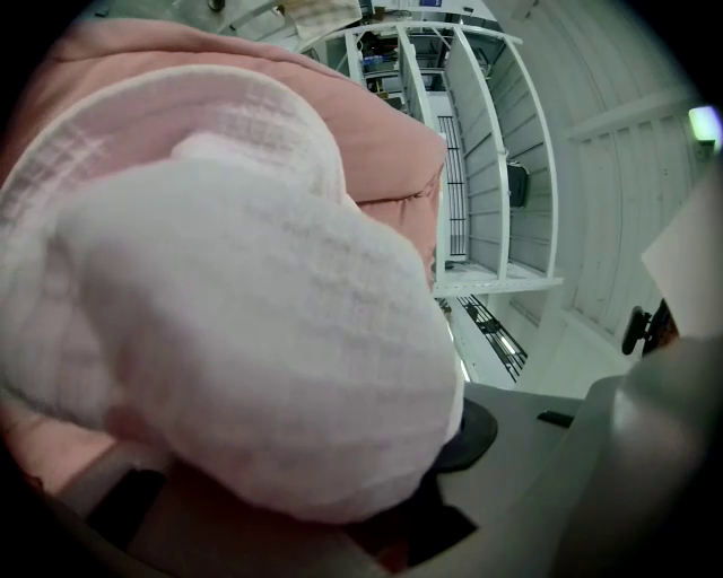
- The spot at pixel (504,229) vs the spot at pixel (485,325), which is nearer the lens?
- the spot at pixel (504,229)
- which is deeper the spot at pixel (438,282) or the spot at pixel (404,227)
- The more distant is the spot at pixel (438,282).
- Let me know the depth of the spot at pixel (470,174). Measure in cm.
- 105.6 cm from the camera.
